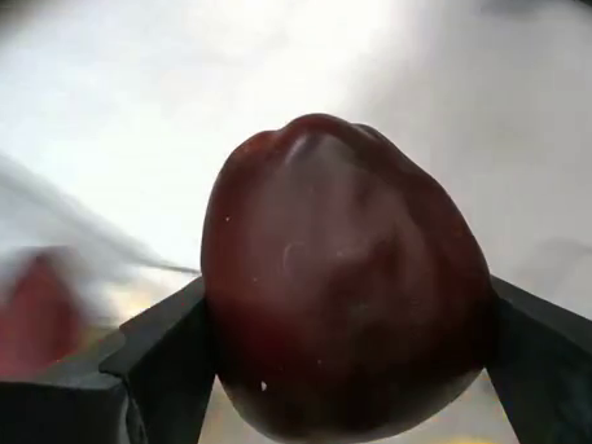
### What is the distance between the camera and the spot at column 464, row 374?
0.085 m

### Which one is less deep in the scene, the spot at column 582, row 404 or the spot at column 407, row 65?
The spot at column 582, row 404

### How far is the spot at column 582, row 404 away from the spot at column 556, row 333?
0.012 m

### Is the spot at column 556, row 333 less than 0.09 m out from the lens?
Yes

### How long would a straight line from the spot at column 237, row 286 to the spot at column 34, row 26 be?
0.349 m

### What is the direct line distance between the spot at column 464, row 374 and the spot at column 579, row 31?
0.555 m

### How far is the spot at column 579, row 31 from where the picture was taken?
0.478 m

